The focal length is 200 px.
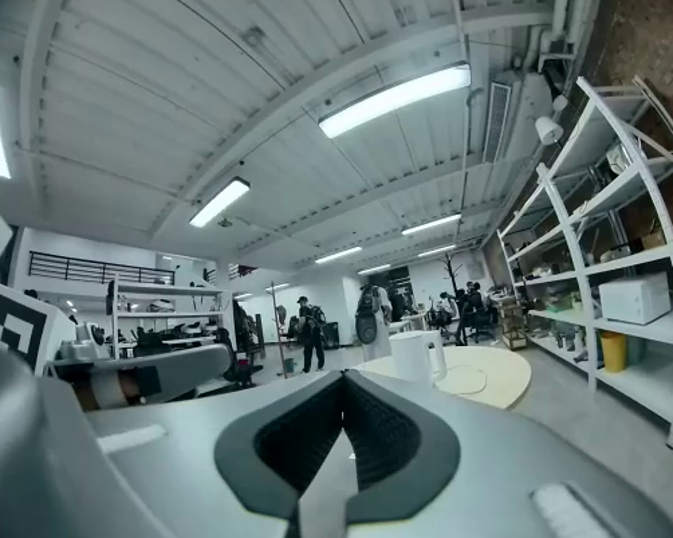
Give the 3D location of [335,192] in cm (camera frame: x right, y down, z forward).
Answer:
(-1.6, -119.2, 306.4)

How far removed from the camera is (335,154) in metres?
2.311

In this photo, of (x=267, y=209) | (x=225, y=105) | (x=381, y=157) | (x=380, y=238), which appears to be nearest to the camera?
(x=225, y=105)

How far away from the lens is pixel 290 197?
3.031 metres

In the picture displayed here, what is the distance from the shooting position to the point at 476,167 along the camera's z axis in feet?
7.715

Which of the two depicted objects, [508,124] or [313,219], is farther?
[313,219]

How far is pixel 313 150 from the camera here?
7.184 ft

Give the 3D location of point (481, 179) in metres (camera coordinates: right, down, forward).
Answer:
(2.577, -1.639, 2.984)

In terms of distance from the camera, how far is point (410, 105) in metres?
1.671

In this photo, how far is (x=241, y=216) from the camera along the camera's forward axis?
10.688 ft

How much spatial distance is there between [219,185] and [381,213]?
2929 millimetres

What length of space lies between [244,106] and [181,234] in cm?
288.7

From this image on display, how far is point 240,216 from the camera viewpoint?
3.251 metres

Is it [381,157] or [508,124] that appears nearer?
[508,124]

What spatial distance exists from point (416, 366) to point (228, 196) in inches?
95.48

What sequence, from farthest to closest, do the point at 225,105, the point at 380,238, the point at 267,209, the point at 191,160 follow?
the point at 380,238
the point at 267,209
the point at 191,160
the point at 225,105

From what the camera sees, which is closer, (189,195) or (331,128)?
(331,128)

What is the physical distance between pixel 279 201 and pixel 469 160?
2.902 meters

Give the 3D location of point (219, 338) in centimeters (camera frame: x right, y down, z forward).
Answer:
(-191.2, 111.3, 295.1)

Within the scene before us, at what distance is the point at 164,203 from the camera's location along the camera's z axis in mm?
2381

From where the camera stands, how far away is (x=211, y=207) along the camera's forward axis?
223.7 cm

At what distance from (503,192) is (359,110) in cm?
399.6

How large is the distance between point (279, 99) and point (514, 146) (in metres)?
2.633
